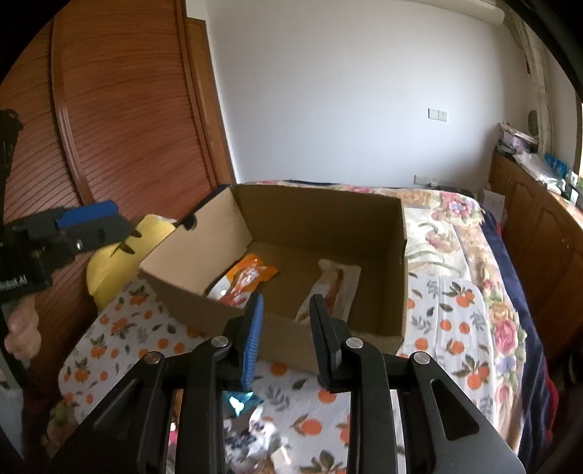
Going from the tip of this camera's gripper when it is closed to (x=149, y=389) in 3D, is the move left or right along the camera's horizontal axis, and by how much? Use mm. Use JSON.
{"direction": "left", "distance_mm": 44}

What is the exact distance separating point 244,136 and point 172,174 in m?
1.32

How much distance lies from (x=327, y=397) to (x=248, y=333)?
7.75 inches

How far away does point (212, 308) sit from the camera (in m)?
0.20

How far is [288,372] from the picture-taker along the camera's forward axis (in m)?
0.24

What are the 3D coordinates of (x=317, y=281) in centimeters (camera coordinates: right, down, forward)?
(5.0, 6.2, 34.0)

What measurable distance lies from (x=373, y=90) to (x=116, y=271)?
1.95 metres

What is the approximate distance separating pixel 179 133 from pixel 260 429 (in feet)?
3.71

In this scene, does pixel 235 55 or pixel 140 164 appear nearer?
pixel 140 164

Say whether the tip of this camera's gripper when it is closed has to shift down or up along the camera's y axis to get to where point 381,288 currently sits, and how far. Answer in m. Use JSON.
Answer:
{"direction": "down", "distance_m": 0.035}

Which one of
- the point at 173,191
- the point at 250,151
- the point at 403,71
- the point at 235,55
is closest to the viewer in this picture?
the point at 173,191

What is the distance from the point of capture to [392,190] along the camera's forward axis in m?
1.08

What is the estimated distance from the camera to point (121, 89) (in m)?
0.54

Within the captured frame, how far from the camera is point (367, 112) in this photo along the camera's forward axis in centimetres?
150.8

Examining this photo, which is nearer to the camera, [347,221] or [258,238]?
[347,221]

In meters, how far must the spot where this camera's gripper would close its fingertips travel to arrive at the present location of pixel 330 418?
0.17

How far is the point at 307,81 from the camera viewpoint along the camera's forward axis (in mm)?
1501

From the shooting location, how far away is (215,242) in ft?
1.22

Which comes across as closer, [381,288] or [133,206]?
[381,288]

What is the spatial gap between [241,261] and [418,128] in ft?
5.97

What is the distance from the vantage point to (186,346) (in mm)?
278

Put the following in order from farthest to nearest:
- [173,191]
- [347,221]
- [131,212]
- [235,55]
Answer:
[235,55] → [173,191] → [131,212] → [347,221]

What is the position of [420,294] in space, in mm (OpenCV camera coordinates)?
(212, 83, 299)

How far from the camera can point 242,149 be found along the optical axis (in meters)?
2.12

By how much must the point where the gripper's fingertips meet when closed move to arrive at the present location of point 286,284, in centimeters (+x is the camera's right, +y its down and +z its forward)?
(0.1, 3.3, 22.7)

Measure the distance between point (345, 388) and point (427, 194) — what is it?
1229 mm

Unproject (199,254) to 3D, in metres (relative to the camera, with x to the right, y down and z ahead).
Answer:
(-0.138, 0.020, 0.340)
